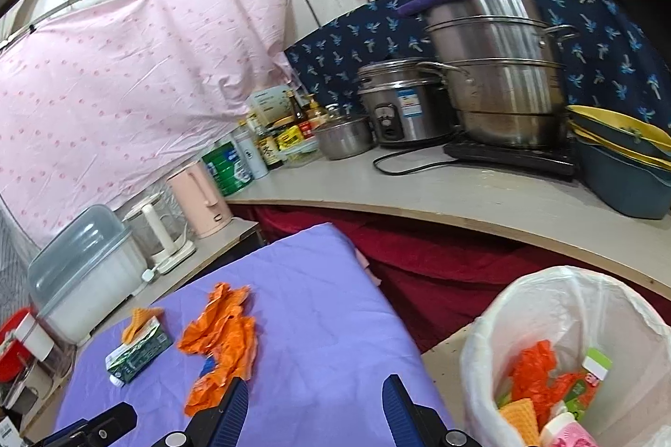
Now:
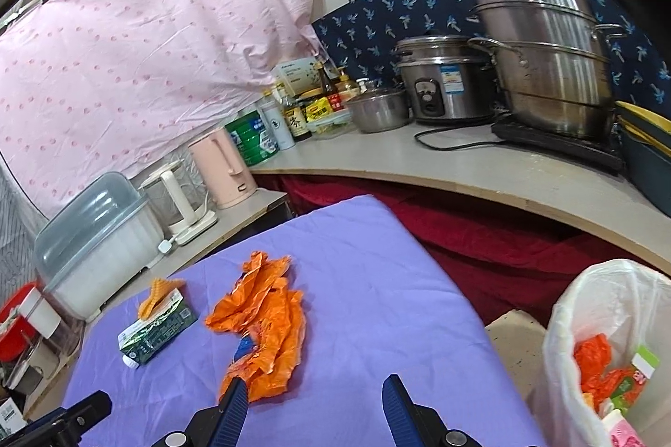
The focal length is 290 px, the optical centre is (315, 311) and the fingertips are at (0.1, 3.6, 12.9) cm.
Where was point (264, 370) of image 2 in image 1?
[218, 384]
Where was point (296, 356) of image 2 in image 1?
[246, 372]
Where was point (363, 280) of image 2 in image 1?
[309, 305]
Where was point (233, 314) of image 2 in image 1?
[199, 338]
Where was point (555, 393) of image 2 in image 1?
[469, 402]
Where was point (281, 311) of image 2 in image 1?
[237, 335]
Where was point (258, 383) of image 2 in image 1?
[215, 395]
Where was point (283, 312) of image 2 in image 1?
[238, 336]
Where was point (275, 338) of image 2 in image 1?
[230, 358]
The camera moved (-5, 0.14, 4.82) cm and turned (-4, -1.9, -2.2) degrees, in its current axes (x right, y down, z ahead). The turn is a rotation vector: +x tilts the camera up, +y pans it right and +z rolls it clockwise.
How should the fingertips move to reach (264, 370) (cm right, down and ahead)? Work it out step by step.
In image 1: (218, 384)
Lens distortion: too large to triangulate
Estimated depth ≈ 23.9 cm
Right of the camera ≈ -4.4 cm
Down from the camera ≈ 5.0 cm
Offset = (right, down, depth) - fingertips = (-4.4, 5.0, 23.9) - (0.1, 3.6, 12.9) = (-4.5, 1.4, 11.0) cm
Between the fingers? no
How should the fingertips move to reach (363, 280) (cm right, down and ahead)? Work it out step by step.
In image 1: (309, 305)
Lens distortion: small
With the camera's turn undone = (309, 305) rotated by (4, 1.9, 2.2) degrees = (319, 285)
Disparity in x = 319 - 363 = -44 px
Pixels from centre = 319 - 315 = 4 px
Depth = (focal length · move right - pixels from centre · move ahead) / disparity = (290 · (-5) - 4 · 4.82) / (-44) = (-1450 - 19.28) / (-44) = -1469.28 / (-44) = 33.4 cm
Right of the camera ≈ 5.7 cm
Down from the camera ≈ -3.7 cm
Offset = (right, down, depth) - fingertips = (5.7, -3.7, 33.4) - (0.1, 3.6, 12.9) = (5.6, -7.3, 20.5) cm
Between the fingers? no
